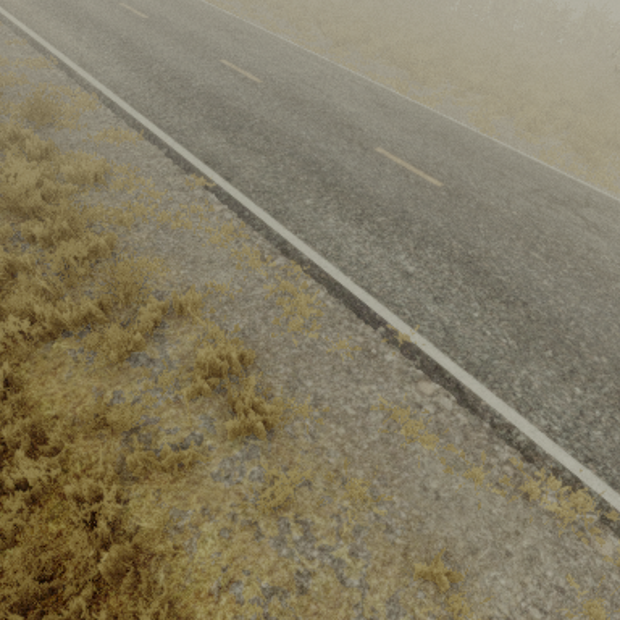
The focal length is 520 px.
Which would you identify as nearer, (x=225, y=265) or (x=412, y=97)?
(x=225, y=265)

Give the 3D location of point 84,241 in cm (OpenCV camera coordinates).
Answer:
(-306, -93, 700)

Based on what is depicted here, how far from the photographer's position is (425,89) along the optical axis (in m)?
15.5

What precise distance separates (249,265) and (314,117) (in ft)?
18.5

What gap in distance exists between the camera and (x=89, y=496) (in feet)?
15.0

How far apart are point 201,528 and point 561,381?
458cm

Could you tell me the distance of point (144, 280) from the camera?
23.1 ft

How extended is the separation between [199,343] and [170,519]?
2.14 m

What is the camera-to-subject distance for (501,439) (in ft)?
19.1

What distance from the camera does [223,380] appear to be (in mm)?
5928

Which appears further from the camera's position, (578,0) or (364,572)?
(578,0)

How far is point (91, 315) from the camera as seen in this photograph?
6.26m

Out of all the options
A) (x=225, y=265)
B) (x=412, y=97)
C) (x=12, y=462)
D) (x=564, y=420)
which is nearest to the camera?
(x=12, y=462)

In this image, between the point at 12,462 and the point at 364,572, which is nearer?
the point at 364,572

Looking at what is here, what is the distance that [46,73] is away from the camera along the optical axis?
39.7 feet

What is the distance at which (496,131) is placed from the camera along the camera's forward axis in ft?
44.7

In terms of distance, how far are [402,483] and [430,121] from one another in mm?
10110

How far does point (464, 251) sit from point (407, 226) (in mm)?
1013

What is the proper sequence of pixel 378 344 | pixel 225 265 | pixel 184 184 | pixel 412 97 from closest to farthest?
1. pixel 378 344
2. pixel 225 265
3. pixel 184 184
4. pixel 412 97

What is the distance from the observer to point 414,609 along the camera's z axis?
14.3 feet

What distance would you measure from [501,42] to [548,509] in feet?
69.6

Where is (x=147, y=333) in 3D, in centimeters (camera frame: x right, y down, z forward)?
(-199, 28, 631)

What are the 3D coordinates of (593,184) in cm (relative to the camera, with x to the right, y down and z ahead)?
(644, -285, 1179)
